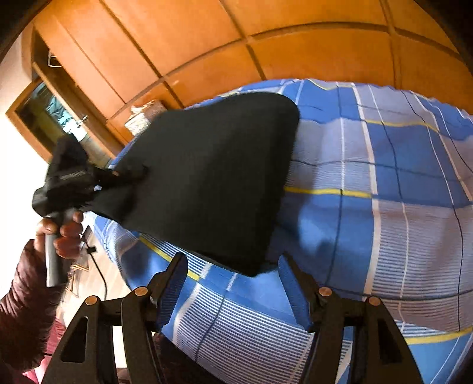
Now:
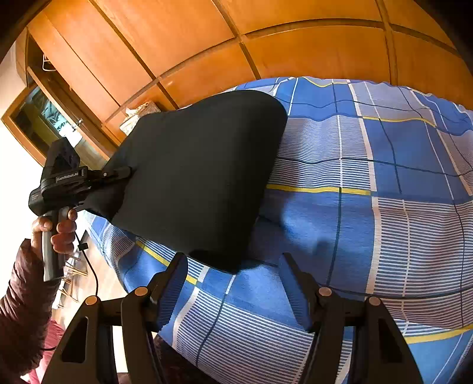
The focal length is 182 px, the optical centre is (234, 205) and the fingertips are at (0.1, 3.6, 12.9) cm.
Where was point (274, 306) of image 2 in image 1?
[274, 304]
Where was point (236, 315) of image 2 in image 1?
[236, 312]
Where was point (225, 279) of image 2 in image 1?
[227, 276]
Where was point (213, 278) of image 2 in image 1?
[215, 274]
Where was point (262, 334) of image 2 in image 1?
[262, 330]
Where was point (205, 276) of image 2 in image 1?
[207, 273]
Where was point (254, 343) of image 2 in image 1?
[253, 340]
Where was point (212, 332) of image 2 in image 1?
[212, 328]
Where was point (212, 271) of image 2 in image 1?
[214, 268]
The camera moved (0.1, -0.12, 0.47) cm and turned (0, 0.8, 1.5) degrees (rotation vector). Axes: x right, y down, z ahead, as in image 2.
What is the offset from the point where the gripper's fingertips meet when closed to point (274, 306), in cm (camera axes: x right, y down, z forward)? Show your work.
Same point in image 1: (274, 304)
Lens distortion: too large to triangulate
Depth ≈ 13.4 cm
Right of the camera ≈ 3.4 cm
Down from the camera ≈ 8.5 cm
From the fingertips = (right, down, depth) - fingertips = (3.4, 8.5, 13.4) - (0.1, 3.6, 12.9) = (3.3, 4.9, 0.5) cm
Between the fingers? no
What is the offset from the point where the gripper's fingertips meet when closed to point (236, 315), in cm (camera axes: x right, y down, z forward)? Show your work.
Same point in image 1: (236, 312)
Lens distortion: too large to triangulate
Depth ≈ 14.1 cm
Right of the camera ≈ 0.1 cm
Down from the camera ≈ 9.9 cm
From the fingertips = (right, down, depth) - fingertips = (0.1, 9.9, 14.1) - (0.1, 3.6, 12.9) = (0.0, 6.3, 1.2) cm
Between the fingers? no
